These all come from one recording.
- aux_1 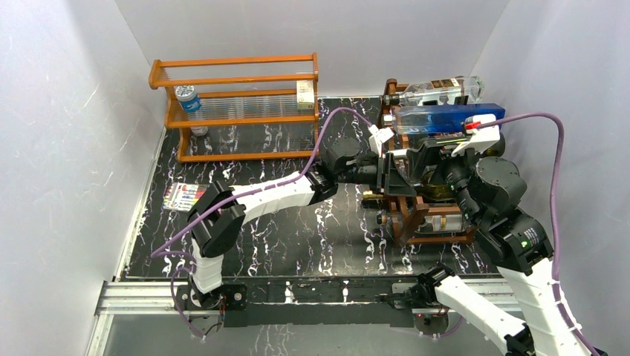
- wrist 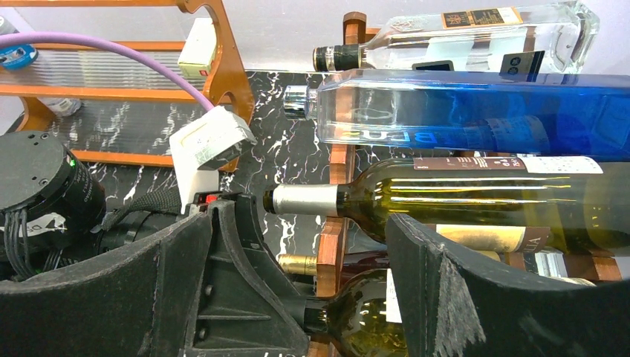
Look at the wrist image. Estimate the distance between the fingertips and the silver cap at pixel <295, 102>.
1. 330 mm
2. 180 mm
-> 2
